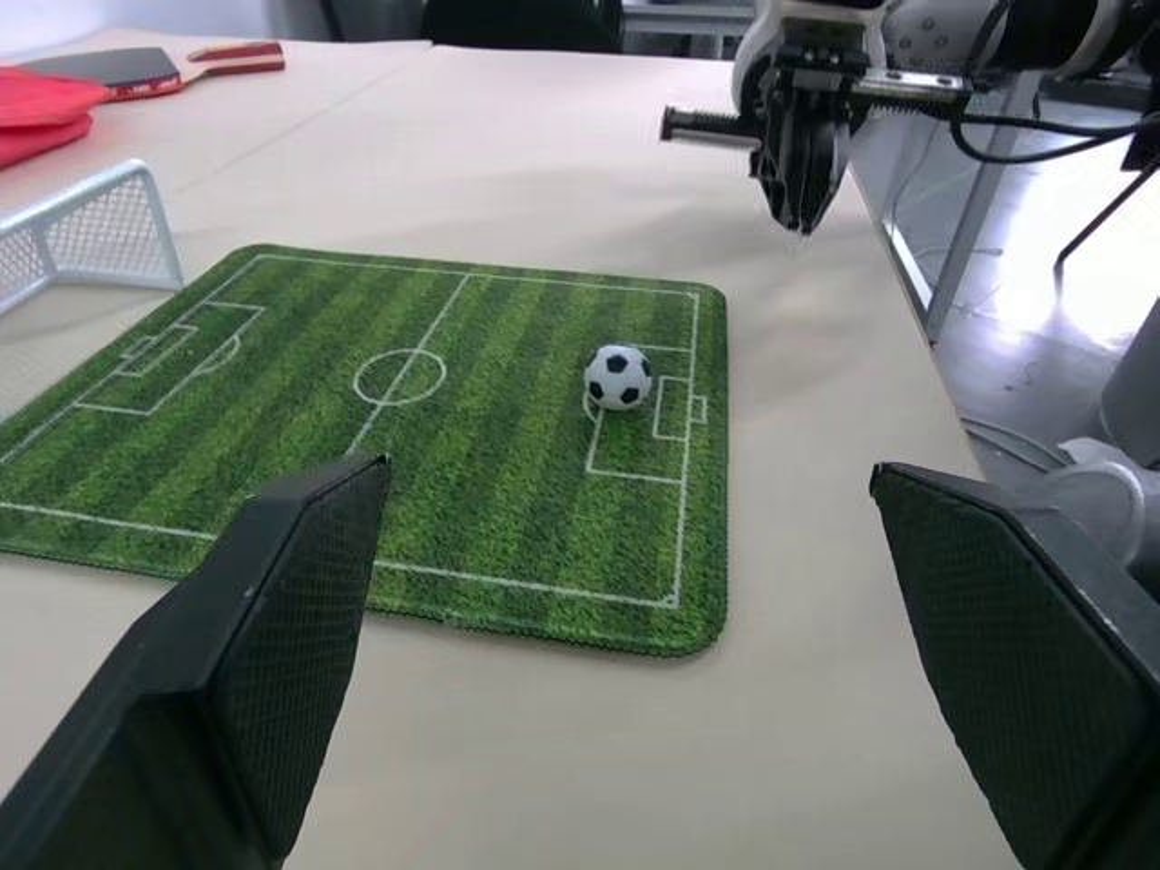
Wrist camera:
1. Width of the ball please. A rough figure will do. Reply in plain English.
I'd estimate 2 cm.
